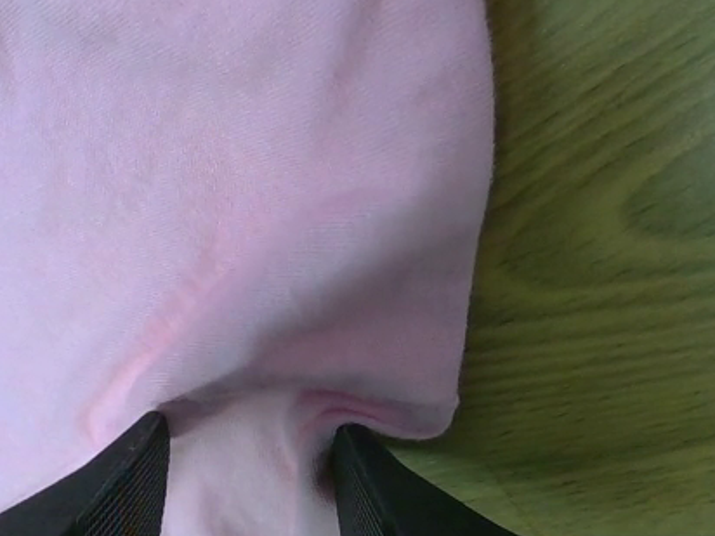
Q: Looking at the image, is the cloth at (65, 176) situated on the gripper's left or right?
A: left
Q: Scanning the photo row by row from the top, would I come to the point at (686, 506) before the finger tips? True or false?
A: false
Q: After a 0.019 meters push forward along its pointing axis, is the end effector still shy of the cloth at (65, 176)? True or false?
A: true
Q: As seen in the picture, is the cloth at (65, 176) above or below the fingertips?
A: above
